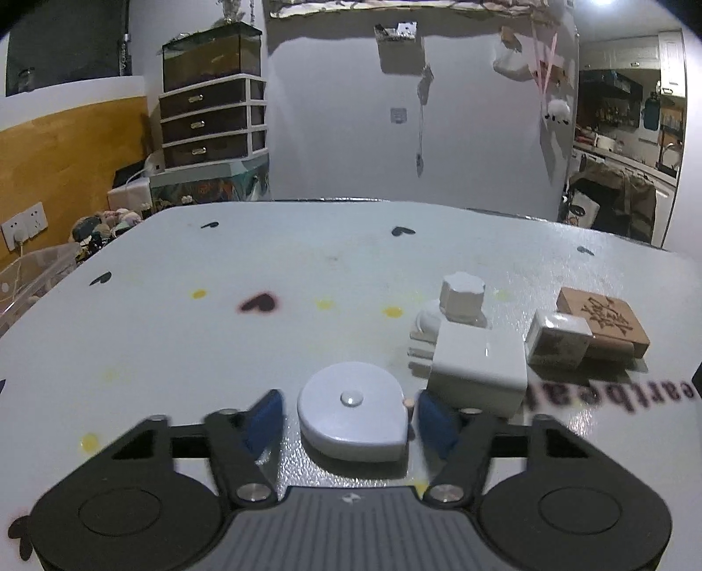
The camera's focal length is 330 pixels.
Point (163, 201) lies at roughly 893 millimetres from the camera.
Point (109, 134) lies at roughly 801 millimetres from the camera.
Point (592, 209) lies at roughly 910 millimetres from the camera.
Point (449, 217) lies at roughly 414 millimetres from the camera.
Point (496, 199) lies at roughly 1065 millimetres from the camera.
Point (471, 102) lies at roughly 882 millimetres from the camera.
